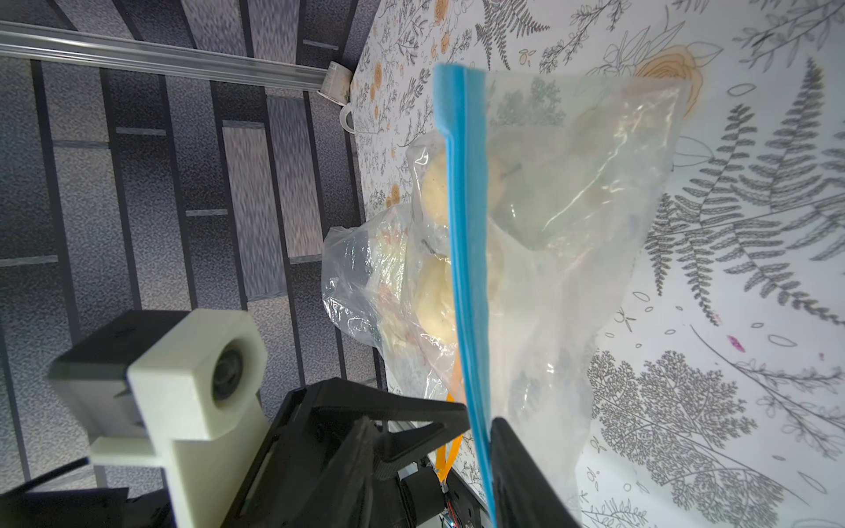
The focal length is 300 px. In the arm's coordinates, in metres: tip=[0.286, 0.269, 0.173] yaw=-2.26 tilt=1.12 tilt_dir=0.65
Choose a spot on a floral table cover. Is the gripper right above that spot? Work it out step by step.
Floral table cover: at (717, 435)
Spot straight below the gripper: (689, 329)
Offset right in the image: about 0.021 m
Offset up in the image: about -0.050 m
Image right, in the arm's axes = (cos(yaw), sin(yaw)) = (cos(-2.26), sin(-2.26)) = (-0.636, -0.772)
Image up, in the arm's axes = (-sin(yaw), cos(yaw)) = (0.772, -0.636)
Move = offset right * image right + offset up * image up = 0.021 * (-0.636, -0.772) + (-0.050) * (0.772, -0.636) = (-0.052, 0.016) m
Goal = tip + move = (0.286, 0.269) + (-0.052, 0.016) = (0.234, 0.285) m
Length of the move = sqrt((-0.052)^2 + 0.016^2) = 0.054 m
Lined up (within 0.02 m)? 0.054 >= 0.02, so no
